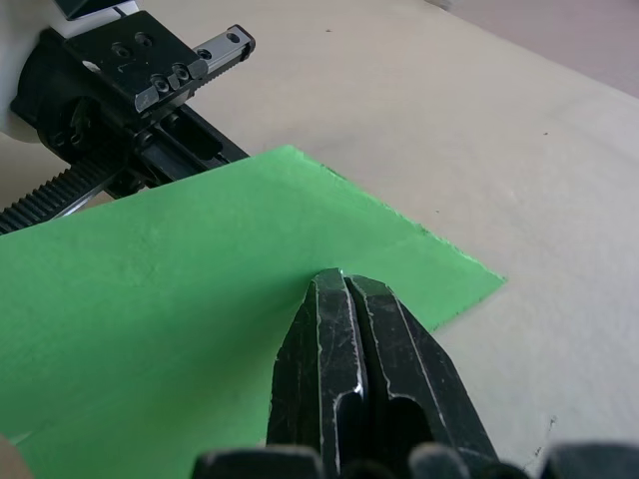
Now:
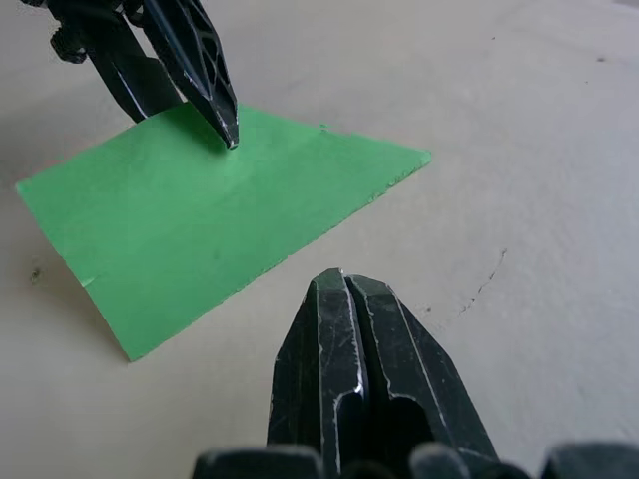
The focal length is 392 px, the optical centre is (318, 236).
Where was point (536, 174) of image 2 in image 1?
[589, 317]
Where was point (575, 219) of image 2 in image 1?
[637, 388]
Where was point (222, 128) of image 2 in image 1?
moved
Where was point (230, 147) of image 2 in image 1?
moved
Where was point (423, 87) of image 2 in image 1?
[465, 183]
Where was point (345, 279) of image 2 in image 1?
on the gripper
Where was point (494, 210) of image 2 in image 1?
[541, 359]
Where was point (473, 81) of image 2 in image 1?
[520, 185]
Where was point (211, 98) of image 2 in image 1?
moved
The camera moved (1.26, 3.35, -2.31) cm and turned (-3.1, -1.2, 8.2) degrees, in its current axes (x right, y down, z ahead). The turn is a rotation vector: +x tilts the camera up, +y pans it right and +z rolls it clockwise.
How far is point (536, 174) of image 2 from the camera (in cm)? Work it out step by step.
Same point in image 1: (589, 317)
Lens distortion: small
Corrected for the turn = (589, 317) rotated by (3.1, 1.2, -8.2) degrees = (607, 256)
Shift in y = 256 - 174 = 82 px
Pixels from centre = 256 - 236 = 20 px
Depth = (focal length * move down - pixels from centre * move ahead) / shift = (392 * 3.35 - 20 * (-2.31)) / 82 = (1313.2 - (-46.2)) / 82 = 1359.4 / 82 = 16.6 cm
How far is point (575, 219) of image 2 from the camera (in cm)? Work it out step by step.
Same point in image 1: (637, 388)
Lens distortion: small
Corrected for the turn = (637, 388) rotated by (3.1, 1.2, -8.2) degrees = (663, 319)
Shift in y = 319 - 219 = 100 px
Pixels from centre = 319 - 236 = 83 px
Depth = (focal length * move down - pixels from centre * move ahead) / shift = (392 * 3.35 - 83 * (-2.31)) / 100 = (1313.2 - (-191.73)) / 100 = 1504.93 / 100 = 15.0 cm
